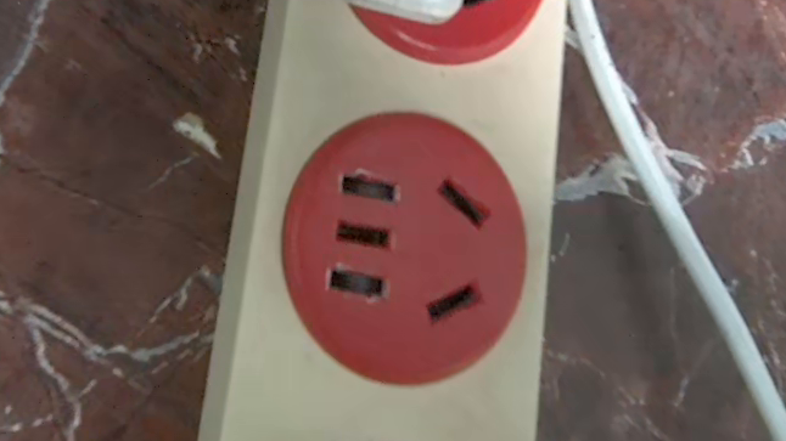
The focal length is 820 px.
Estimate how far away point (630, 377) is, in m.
0.17
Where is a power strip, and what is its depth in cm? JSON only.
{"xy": [297, 408], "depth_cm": 11.5}
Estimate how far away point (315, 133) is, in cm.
12.3
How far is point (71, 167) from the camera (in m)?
0.14
